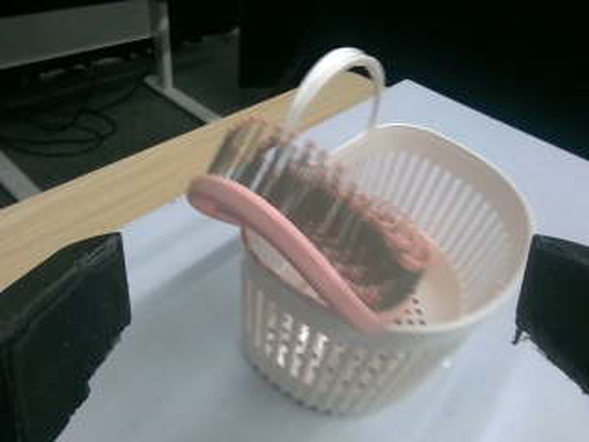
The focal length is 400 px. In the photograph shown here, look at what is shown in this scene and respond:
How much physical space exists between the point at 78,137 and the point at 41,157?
0.157 m

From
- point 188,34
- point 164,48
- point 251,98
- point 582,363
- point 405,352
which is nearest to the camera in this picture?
point 582,363

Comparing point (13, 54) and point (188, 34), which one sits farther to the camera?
point (188, 34)

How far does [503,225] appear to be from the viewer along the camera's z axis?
226mm

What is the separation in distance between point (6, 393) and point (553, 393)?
295 mm

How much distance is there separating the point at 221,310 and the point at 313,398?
0.271 ft

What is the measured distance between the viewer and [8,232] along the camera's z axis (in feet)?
1.004

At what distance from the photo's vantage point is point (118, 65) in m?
1.879

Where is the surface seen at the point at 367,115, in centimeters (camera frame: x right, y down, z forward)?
(8.5, -12.4, 47.2)

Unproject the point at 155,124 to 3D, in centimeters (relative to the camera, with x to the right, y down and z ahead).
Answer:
(-55.5, -38.5, 157.9)

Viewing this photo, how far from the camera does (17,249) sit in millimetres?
295

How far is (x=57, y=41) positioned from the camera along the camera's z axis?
1.387 meters

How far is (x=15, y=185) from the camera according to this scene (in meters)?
1.248

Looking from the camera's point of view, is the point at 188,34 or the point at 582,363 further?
the point at 188,34

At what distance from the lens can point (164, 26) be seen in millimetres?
1544

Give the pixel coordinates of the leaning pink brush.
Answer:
(311, 240)

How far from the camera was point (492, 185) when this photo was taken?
236 mm

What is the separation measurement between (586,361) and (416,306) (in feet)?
0.666
